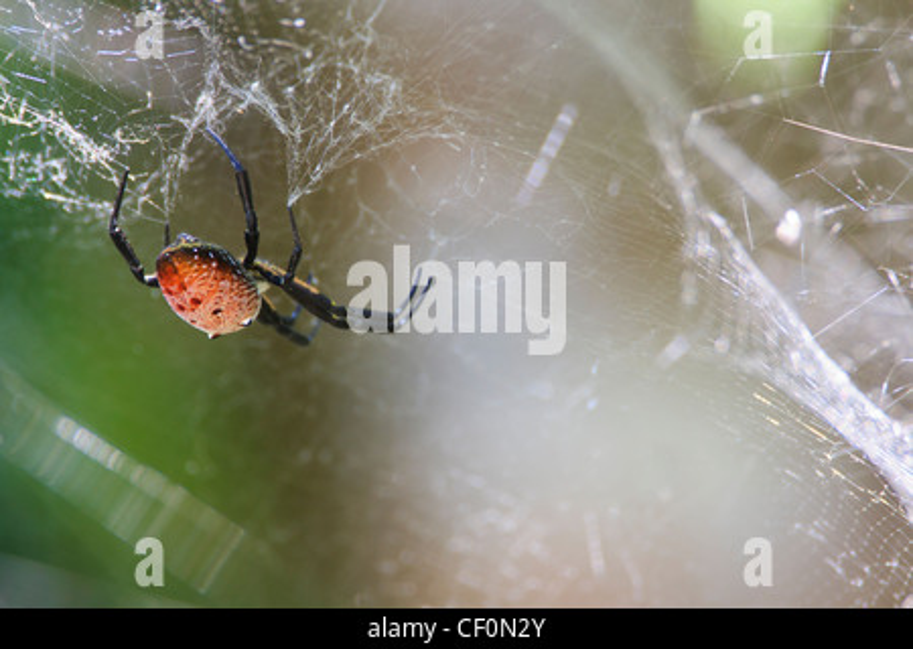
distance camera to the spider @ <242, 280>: 0.08 metres
